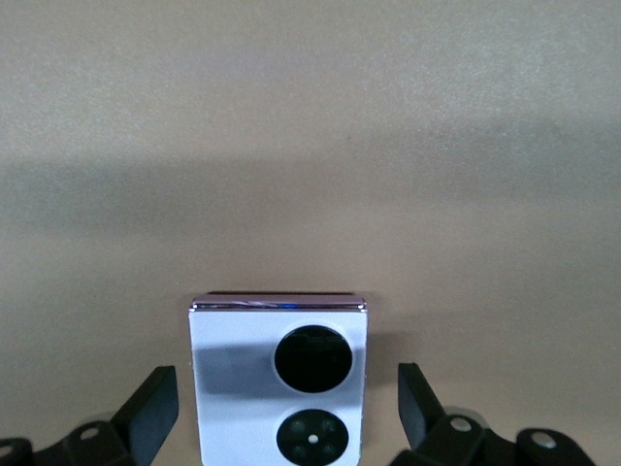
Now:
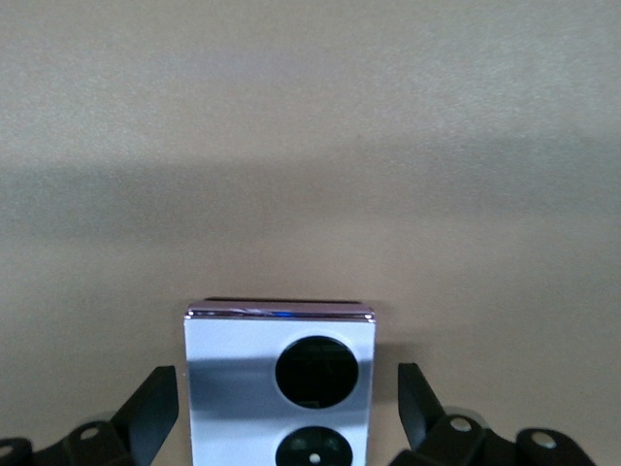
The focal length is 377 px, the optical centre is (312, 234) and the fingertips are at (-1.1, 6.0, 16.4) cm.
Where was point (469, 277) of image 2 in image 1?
[455, 268]
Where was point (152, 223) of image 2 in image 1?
[157, 223]
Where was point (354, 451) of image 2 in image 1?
[350, 432]
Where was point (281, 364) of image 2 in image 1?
[280, 352]
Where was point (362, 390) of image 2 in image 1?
[356, 375]
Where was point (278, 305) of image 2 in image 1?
[277, 297]
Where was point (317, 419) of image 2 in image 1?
[315, 403]
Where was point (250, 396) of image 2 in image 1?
[252, 381]
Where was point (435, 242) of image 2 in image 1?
[423, 235]
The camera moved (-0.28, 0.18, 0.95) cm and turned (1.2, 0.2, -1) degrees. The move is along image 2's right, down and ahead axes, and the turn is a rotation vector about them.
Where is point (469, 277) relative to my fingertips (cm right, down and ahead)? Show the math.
Same point in image 1: (455, 268)
Lens distortion: small
Without the rotation = (455, 268) rotated by (-1.2, -0.2, 1) degrees = (453, 278)
Disparity in x = 453 − 469 = -16 px
Pixels from centre = 453 − 312 = 141 px
Depth = (focal length × move right − pixels from centre × move ahead) ÷ disparity = (377 × (-0.28) − 141 × 0.95) ÷ (-16) = (-105.56 − 133.95) ÷ (-16) = -239.51 ÷ (-16) = 15.0 cm
Right of the camera = (x − centre x) × depth ÷ focal length = (469 − 312) × 15.0 ÷ 377 = 6.2 cm
Down from the camera = (y − centre y) × depth ÷ focal length = (277 − 234) × 15.0 ÷ 377 = 1.7 cm
Offset = (right, down, depth) − fingertips = (6.2, 1.7, 15.0) − (-1.1, 6.0, 16.4) = (7.3, -4.3, -1.4) cm
Would closing now pinch that exact spot? no
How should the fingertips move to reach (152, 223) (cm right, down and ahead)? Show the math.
Same point in image 1: (157, 223)
Lens distortion: small
Without the rotation = (157, 223) rotated by (-1.2, -0.2, 1) degrees = (156, 228)
Disparity in y = 228 − 223 = 5 px, too small to triangulate
Depth ≈ 14.6 cm
Right of the camera = (x − centre x) × depth ÷ focal length = (152 − 312) × 14.6 ÷ 377 = -6.2 cm
Down from the camera = (y − centre y) × depth ÷ focal length = (223 − 234) × 14.6 ÷ 377 = -0.4 cm
Offset = (right, down, depth) − fingertips = (-6.2, -0.4, 14.6) − (-1.1, 6.0, 16.4) = (-5.1, -6.4, -1.8) cm
Would closing now pinch that exact spot? no
